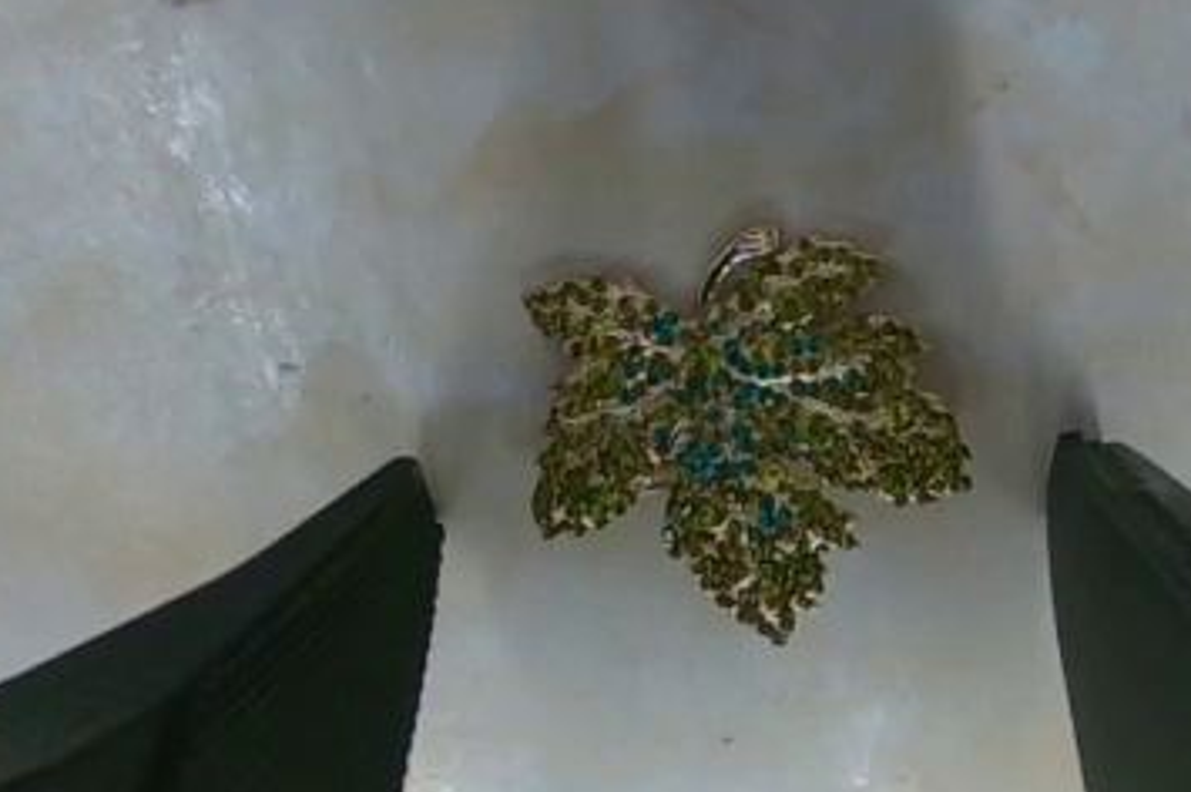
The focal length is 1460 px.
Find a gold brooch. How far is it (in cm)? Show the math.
Location: (739, 401)
Edge pixels: (534, 499), (925, 392)
Span in pixels = sqrt((925 - 534)**2 + (499 - 392)**2) = 405 px
Real span ~ 4.1 cm
Depth = focal length * real span / span in pixels = 1460 * 4.1 / 405 = 14.8 cm
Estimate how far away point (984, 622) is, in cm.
16.0
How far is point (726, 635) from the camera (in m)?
0.160
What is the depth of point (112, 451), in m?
0.151
